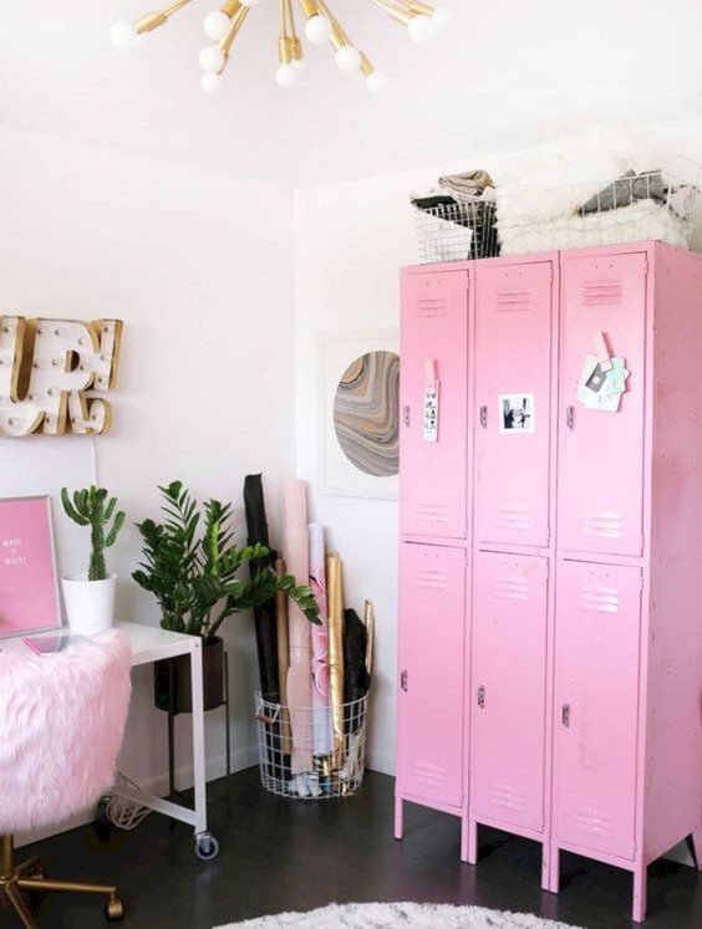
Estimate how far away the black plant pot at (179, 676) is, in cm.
368.9
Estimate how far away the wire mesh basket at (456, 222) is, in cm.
341.6
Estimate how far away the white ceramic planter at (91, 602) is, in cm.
336.7
